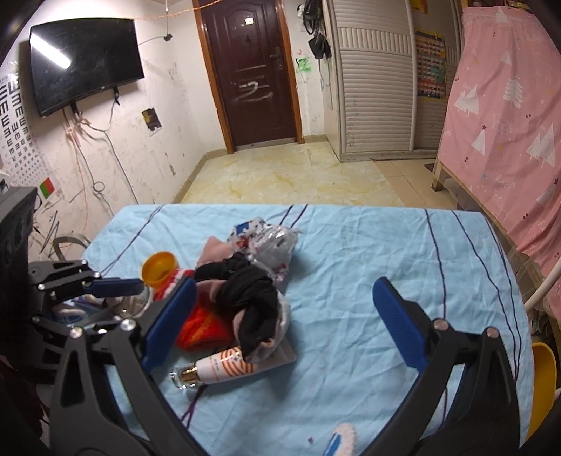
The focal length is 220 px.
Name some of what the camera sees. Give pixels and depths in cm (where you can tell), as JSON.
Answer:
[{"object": "wrapper", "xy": [270, 242], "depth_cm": 18.0}, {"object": "yellow bin", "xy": [543, 379]}]

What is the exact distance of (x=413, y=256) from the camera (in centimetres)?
17.1

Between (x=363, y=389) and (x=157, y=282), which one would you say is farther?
(x=157, y=282)

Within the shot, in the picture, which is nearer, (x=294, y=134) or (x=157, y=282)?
(x=157, y=282)

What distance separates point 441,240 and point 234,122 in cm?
246.4

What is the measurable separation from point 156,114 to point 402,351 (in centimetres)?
197.5

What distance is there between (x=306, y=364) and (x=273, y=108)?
7.949 feet

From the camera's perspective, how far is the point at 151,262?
0.19 metres

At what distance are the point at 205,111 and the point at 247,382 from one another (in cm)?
252.6

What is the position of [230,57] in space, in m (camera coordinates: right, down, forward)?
(-0.570, -1.716, 1.737)

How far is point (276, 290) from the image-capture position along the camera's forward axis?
13.8 centimetres

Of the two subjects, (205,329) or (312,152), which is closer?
(205,329)

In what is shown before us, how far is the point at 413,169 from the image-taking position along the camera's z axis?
1656mm

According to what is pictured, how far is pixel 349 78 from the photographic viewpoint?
54.54 inches

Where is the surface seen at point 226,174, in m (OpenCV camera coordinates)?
(-0.565, -0.454, 2.018)

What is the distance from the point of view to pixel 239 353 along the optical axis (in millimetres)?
124

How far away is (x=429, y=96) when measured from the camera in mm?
1423

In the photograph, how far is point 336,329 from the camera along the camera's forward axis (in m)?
0.14
